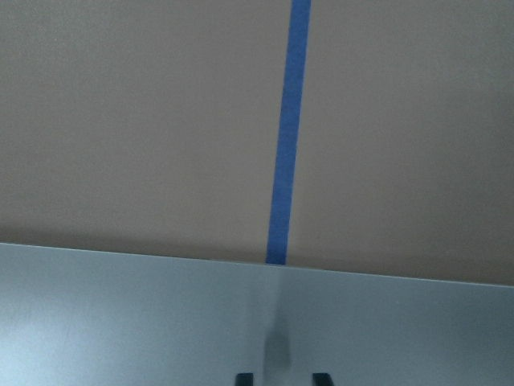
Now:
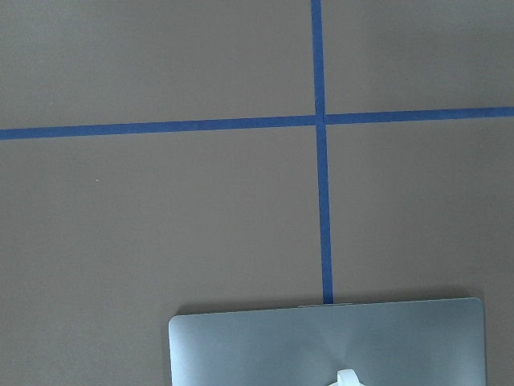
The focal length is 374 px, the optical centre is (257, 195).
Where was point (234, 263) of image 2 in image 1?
[104, 161]
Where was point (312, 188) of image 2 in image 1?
[275, 44]
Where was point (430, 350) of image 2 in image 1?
out of view
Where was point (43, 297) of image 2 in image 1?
out of view
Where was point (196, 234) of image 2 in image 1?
[41, 94]
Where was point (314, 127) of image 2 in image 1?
out of view
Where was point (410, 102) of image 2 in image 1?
out of view
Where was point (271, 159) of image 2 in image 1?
out of view
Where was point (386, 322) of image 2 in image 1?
[384, 319]
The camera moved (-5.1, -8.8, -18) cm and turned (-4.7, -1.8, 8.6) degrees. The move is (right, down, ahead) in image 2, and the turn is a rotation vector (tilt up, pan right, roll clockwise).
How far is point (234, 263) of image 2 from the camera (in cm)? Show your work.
Same point in image 1: (104, 161)
Lens distortion: small
Corrected for the turn = (104, 161) rotated by (4.7, 1.8, -8.6) degrees = (111, 153)
Disparity in x = 111 - 234 = -123 px
Pixels from centre = 111 - 257 = -146 px
Depth = (focal length * move right - pixels from centre * move ahead) / disparity = (374 * (-5.1) - (-146) * (-18)) / (-123) = (-1907.4 - 2628) / (-123) = -4535.4 / (-123) = 36.9 cm
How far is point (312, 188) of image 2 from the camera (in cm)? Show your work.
Same point in image 1: (275, 44)
Lens distortion: small
Corrected for the turn = (275, 44) rotated by (4.7, 1.8, -8.6) degrees = (262, 5)
Disparity in y = 5 - 188 = -183 px
Pixels from centre = 5 - 195 = -190 px
Depth = (focal length * move down - pixels from centre * move ahead) / disparity = (374 * (-8.8) - (-190) * (-18)) / (-183) = (-3291.2 - 3420) / (-183) = -6711.2 / (-183) = 36.7 cm
